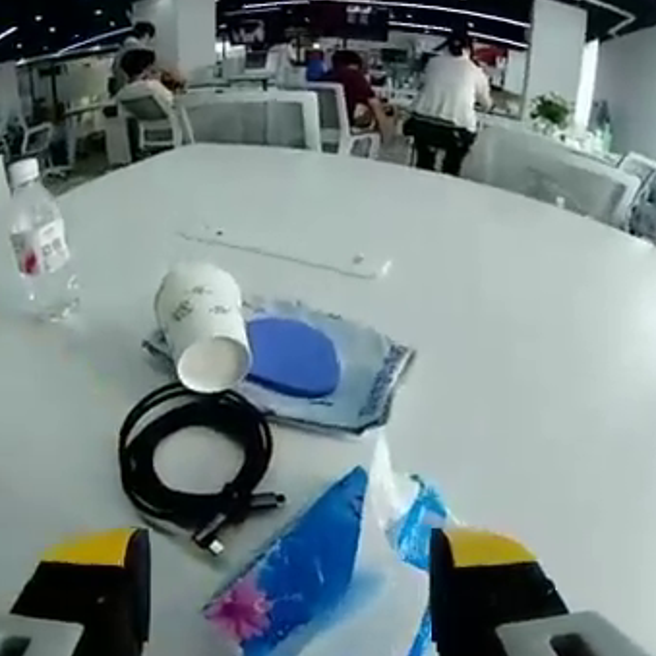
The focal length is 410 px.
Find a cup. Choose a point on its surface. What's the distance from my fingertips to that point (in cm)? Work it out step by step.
Where the fingertips would meet: at (314, 518), depth ≈ 12.8 cm
Cup: at (200, 318), depth ≈ 28.6 cm
Forward = object depth - fingertip depth = 28.6 - 12.8 = 15.8 cm
Right of the fingertips ≈ -6.8 cm
Down from the fingertips ≈ -7.8 cm
Distance = √(forward² + right² + down²) = √(15.8² + (-6.8)² + (-7.8)²) = 18.9 cm
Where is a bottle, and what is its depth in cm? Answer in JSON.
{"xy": [37, 225], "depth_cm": 34.6}
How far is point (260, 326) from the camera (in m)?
0.373
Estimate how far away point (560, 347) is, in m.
0.379
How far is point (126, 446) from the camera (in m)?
0.276
